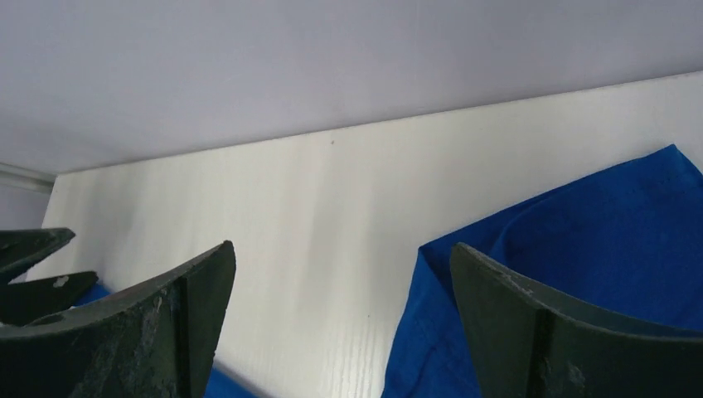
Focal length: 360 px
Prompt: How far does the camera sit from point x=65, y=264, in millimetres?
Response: Point x=65, y=264 sits about 457 millimetres away.

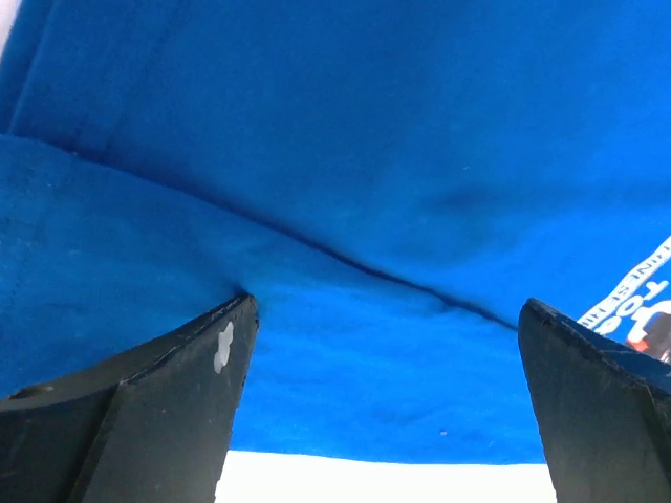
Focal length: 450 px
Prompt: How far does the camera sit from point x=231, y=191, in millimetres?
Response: Point x=231, y=191 sits about 126 millimetres away.

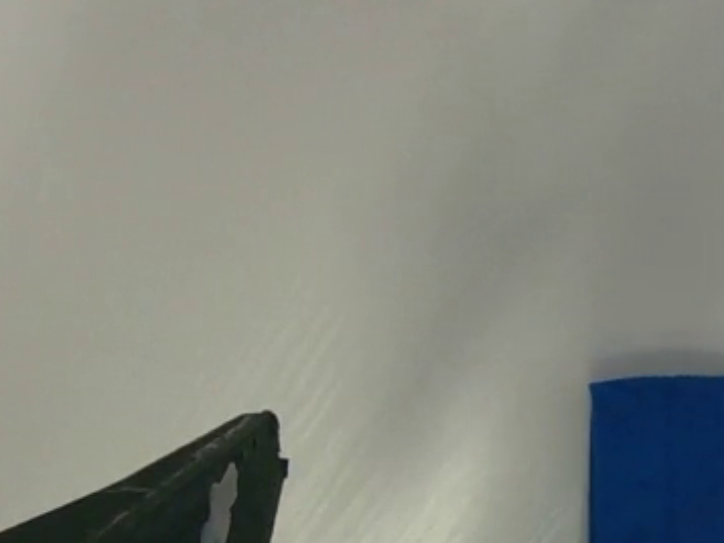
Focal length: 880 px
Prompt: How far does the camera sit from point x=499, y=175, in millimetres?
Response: Point x=499, y=175 sits about 224 millimetres away.

